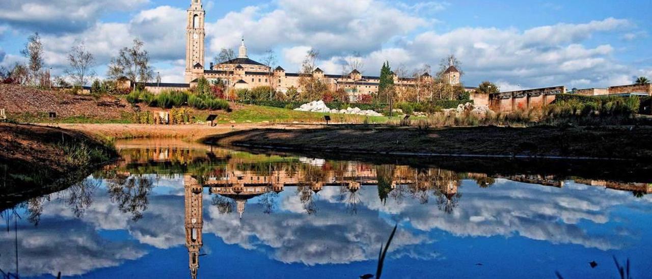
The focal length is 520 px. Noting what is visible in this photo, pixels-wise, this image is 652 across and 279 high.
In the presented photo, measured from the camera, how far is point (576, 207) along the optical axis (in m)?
7.94

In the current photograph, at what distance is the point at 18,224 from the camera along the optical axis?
618 centimetres

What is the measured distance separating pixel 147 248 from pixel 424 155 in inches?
514

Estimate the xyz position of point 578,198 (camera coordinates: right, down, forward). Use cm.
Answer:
(427, 100, 884)

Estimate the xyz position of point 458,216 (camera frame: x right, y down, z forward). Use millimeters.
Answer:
(1800, 1047, 7078)

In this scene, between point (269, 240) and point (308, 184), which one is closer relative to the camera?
point (269, 240)

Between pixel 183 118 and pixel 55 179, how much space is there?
3072 cm

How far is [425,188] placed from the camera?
383 inches

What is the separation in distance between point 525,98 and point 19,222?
3741 cm

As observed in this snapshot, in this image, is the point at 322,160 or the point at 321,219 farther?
the point at 322,160

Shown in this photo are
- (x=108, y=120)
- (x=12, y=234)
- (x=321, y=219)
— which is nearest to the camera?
(x=12, y=234)

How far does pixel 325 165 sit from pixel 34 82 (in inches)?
2311

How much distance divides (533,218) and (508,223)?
0.54 m

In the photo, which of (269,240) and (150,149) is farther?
(150,149)

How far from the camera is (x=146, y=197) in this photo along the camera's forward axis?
855 centimetres

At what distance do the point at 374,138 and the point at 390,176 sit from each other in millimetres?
10360

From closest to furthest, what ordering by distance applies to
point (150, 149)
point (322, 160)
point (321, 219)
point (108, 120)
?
point (321, 219) < point (322, 160) < point (150, 149) < point (108, 120)

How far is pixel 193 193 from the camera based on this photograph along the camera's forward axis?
894 cm

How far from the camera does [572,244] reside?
223 inches

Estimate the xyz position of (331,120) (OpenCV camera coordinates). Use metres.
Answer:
(0.46, -1.65, 45.00)

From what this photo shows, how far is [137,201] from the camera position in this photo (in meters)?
8.09

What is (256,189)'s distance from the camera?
9.62 m

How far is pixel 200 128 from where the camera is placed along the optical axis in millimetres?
33594
